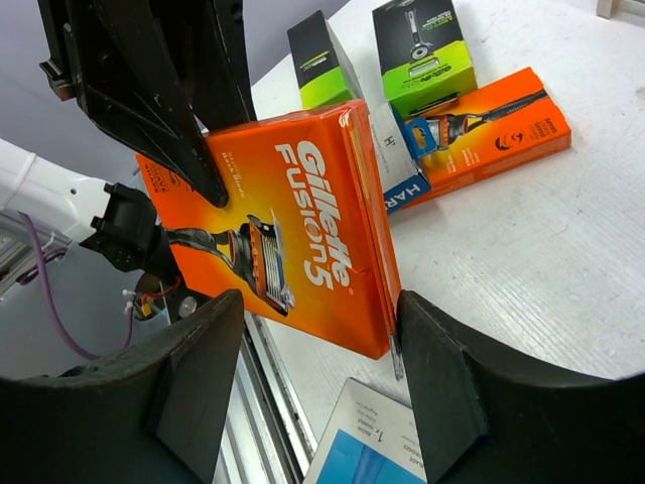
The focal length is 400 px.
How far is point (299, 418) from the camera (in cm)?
38.7
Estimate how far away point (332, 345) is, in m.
0.41
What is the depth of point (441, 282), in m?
0.38
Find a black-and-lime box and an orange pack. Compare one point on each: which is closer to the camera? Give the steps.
Black-and-lime box: at (426, 65), depth ≈ 44.3 cm
Orange pack: at (505, 125), depth ≈ 39.3 cm
Depths: 39.3 < 44.3
Closer to the camera: orange pack
